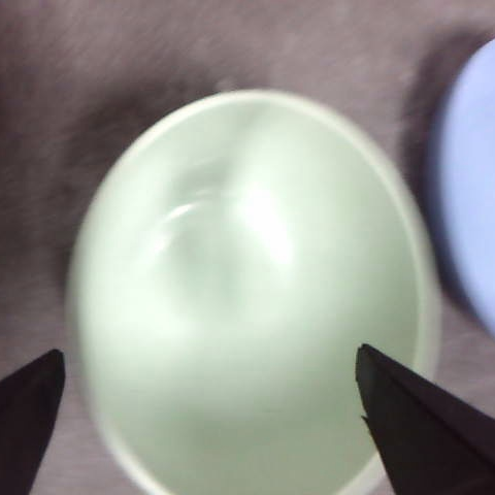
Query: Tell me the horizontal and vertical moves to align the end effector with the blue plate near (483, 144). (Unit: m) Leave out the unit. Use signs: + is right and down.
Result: 0.163, -0.030
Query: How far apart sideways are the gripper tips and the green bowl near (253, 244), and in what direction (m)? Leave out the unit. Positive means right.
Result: 0.017
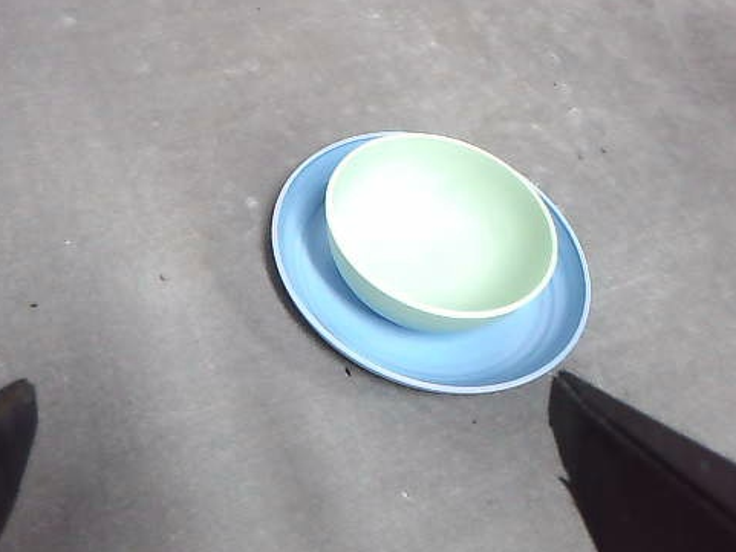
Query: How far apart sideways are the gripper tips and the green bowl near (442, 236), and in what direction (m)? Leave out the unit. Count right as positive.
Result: 0.096
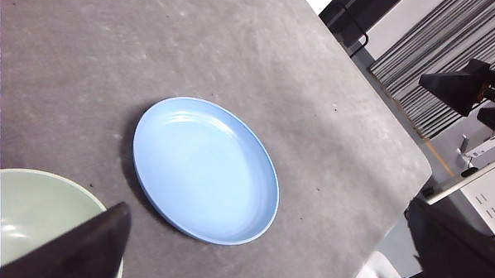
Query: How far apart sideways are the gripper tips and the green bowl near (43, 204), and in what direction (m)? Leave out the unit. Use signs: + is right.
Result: -0.192
